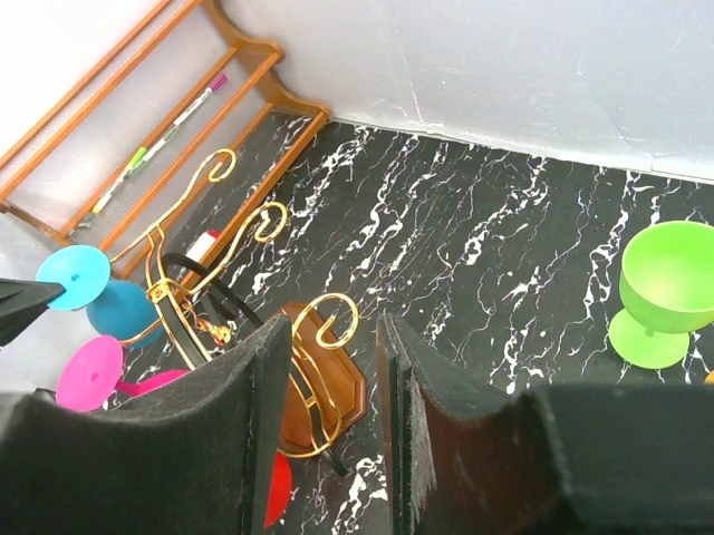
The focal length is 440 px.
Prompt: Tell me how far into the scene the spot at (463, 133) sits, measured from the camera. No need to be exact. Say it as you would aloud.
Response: seventy-one centimetres

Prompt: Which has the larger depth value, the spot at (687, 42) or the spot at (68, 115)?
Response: the spot at (68, 115)

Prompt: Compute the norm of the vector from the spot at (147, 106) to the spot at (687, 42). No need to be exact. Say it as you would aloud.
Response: seventy-nine centimetres

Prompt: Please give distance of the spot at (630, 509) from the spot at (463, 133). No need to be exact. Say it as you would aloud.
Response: seventy-three centimetres

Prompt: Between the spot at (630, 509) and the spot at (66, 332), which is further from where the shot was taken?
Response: the spot at (66, 332)

